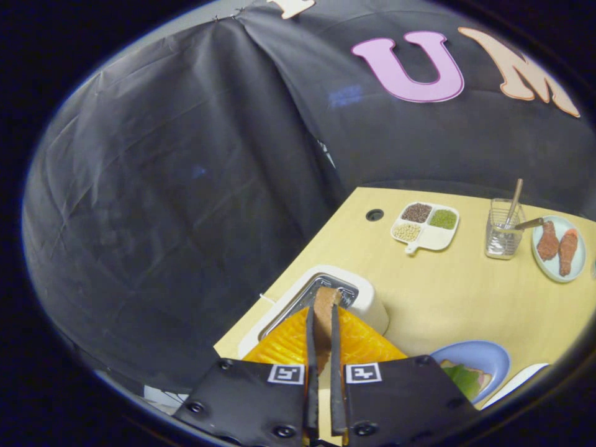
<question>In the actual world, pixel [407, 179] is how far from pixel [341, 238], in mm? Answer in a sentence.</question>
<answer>Pixel [341, 238] lies at a distance from pixel [407, 179] of about 362 millimeters.</answer>
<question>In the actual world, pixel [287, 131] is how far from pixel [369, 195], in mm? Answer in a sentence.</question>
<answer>Pixel [369, 195] lies at a distance from pixel [287, 131] of about 434 millimeters.</answer>
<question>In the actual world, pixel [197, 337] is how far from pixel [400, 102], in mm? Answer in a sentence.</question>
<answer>Pixel [400, 102] lies at a distance from pixel [197, 337] of about 1280 millimeters.</answer>
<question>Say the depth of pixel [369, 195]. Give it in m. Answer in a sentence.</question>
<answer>Pixel [369, 195] lies at roughly 0.681 meters from the camera.</answer>
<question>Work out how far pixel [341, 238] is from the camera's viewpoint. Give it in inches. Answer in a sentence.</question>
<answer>From the lens, pixel [341, 238] is about 22.8 inches away.</answer>
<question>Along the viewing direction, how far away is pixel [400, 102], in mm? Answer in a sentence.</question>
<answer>From the lens, pixel [400, 102] is about 458 millimeters away.</answer>
